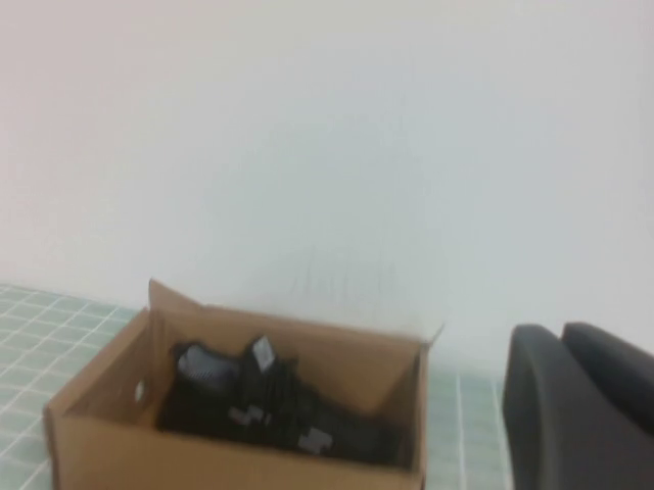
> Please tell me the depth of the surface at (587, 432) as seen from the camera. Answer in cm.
7.9
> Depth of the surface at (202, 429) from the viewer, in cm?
61.1
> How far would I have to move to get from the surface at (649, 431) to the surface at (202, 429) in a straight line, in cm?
56.7
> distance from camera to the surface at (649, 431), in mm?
89
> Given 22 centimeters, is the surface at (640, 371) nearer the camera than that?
Yes.
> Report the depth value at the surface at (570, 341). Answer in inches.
4.3
